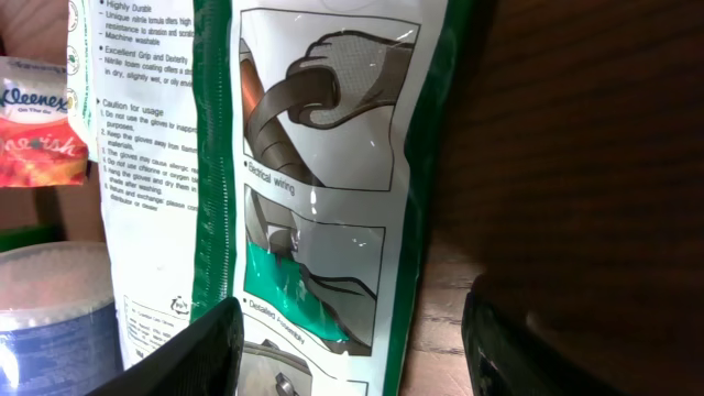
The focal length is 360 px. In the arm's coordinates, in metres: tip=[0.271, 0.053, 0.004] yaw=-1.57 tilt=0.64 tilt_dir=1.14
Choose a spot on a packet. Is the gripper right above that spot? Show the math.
Packet: at (42, 149)
Going straight down, the gripper lands at: (348, 327)
Gap right in the picture ≈ -0.210 m
Gap up in the picture ≈ 0.041 m
Picture right, in the arm's axes = (cos(yaw), sin(yaw)) = (cos(-1.57), sin(-1.57)) = (0.001, -1.000)
Picture up, in the arm's axes = (-sin(yaw), cos(yaw)) = (1.000, 0.001)
Move = gap right × picture right + gap up × picture up = -0.210 × (0.001, -1.000) + 0.041 × (1.000, 0.001) = (0.041, 0.210) m
Goal = tip + move = (0.271, 0.053) + (0.041, 0.210) = (0.312, 0.263) m
Length of the move = √(0.041² + 0.210²) = 0.214 m
Lined up (within 0.02 m)? 0.214 ≥ 0.02, so no
